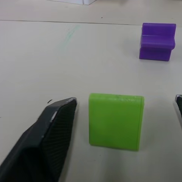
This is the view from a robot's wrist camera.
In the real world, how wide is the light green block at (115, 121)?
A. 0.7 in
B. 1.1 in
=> B. 1.1 in
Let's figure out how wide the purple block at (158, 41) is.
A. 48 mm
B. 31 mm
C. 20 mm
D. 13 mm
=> B. 31 mm
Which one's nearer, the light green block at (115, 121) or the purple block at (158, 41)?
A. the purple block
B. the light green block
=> B. the light green block
